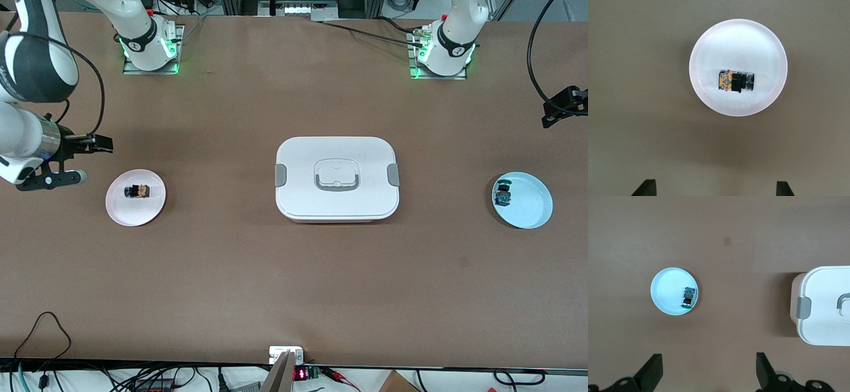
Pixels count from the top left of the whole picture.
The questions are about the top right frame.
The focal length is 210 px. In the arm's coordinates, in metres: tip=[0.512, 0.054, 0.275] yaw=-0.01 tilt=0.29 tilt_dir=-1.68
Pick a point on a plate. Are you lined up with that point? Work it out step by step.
Plate: pixel (714, 47)
Going straight down, the gripper lands at: (727, 92)
Error right in the picture ≈ -0.026 m
Error up in the picture ≈ 0.081 m
Picture right, in the arm's axes = (cos(yaw), sin(yaw)) = (cos(-0.01), sin(-0.01)) = (1.000, -0.010)
Picture up, in the arm's axes = (-sin(yaw), cos(yaw)) = (0.010, 1.000)
Move = error right × picture right + error up × picture up = -0.026 × (1.000, -0.010) + 0.081 × (0.010, 1.000) = (-0.025, 0.081) m
New position = tip + move = (0.512, 0.054) + (-0.025, 0.081) = (0.487, 0.135) m
Length of the move = √((-0.025)² + 0.081²) = 0.085 m
Lined up (within 0.02 m)? 0.085 ≥ 0.02, so no
